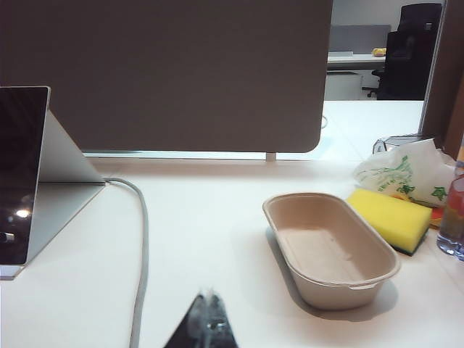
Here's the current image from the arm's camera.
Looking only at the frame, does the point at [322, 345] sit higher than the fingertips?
No.
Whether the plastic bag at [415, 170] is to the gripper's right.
Yes.
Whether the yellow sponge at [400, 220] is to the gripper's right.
Yes.
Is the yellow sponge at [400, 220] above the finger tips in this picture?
Yes.
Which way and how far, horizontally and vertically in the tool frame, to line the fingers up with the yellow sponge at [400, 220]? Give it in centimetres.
The sideways and vertical offset from the gripper's axis to the yellow sponge at [400, 220] is 20.4 cm right and 17.9 cm down.
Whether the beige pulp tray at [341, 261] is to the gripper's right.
Yes.
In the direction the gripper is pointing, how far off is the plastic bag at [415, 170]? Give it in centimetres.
It's 33.7 cm.
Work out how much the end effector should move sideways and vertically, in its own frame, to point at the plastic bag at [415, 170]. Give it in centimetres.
The alignment correction needed for the plastic bag at [415, 170] in the end effector's frame is 25.0 cm right and 15.6 cm down.
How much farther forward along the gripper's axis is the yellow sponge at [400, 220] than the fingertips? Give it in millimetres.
Roughly 256 mm.
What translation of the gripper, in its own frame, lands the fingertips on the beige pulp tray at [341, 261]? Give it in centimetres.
Go 12.6 cm right, 20.6 cm down and 21.4 cm forward.
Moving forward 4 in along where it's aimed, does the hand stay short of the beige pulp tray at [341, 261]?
Yes.
